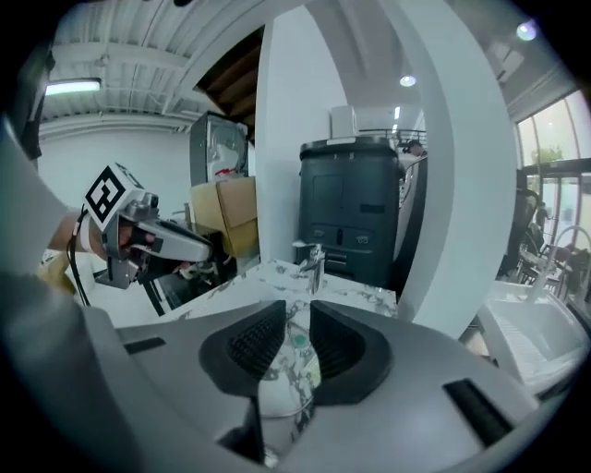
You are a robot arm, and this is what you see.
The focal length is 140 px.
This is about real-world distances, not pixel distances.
As the crow flies, the point at (x=297, y=313) to the point at (x=238, y=189) is 0.70 m.
Of the pair the point at (x=424, y=190) and the point at (x=378, y=321), the one farther out is the point at (x=424, y=190).
Between the point at (x=238, y=189) and the point at (x=297, y=313), the one more in the foreground is the point at (x=297, y=313).
Seen from the camera, of the point at (x=268, y=210) and the point at (x=387, y=221) the further one is the point at (x=268, y=210).
